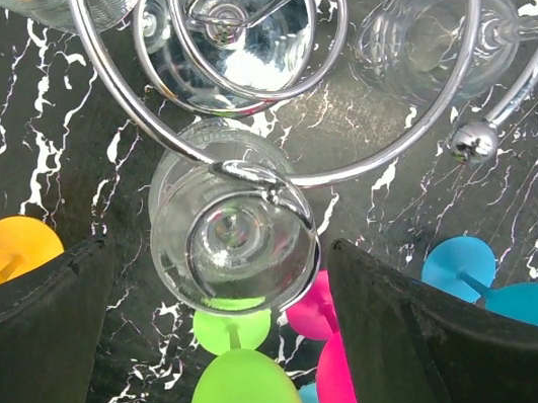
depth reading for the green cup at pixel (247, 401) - 26 cm
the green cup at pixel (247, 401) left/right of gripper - Right
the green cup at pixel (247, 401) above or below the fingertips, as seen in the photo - Below
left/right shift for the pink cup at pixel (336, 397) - 7 cm to the right
